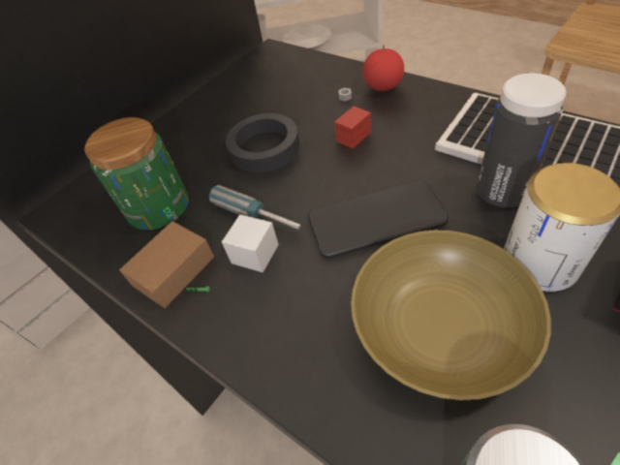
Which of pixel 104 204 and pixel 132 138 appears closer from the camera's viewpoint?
pixel 132 138

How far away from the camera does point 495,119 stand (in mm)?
437

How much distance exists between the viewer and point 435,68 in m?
2.333

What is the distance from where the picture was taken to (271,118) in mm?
634

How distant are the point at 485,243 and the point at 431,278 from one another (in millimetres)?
64

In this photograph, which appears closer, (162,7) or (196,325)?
(196,325)

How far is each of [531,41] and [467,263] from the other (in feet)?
8.126

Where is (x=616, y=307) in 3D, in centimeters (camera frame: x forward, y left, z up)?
(40.5, -28.9, -7.1)

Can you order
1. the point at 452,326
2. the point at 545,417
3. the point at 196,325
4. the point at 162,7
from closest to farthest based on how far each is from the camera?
the point at 545,417 < the point at 452,326 < the point at 196,325 < the point at 162,7

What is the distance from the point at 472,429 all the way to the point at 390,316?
0.394ft

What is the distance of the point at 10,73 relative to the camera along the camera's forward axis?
0.543 metres

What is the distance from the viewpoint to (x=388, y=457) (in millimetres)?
353

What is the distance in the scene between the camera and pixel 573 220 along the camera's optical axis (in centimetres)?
34.9

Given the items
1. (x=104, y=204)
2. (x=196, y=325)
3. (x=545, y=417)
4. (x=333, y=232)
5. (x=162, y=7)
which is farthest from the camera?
(x=162, y=7)

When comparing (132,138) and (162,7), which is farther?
(162,7)

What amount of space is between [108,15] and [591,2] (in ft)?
5.928

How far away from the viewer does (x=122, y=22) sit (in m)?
0.633

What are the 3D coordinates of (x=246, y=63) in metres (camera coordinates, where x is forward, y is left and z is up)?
(0.796, 0.118, 0.314)

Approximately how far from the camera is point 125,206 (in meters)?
0.516

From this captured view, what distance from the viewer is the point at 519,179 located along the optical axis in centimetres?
46.2

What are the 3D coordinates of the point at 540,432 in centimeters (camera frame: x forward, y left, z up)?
(24.4, -13.1, -11.4)

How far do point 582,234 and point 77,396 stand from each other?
4.962ft

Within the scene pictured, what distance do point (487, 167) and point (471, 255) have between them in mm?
108
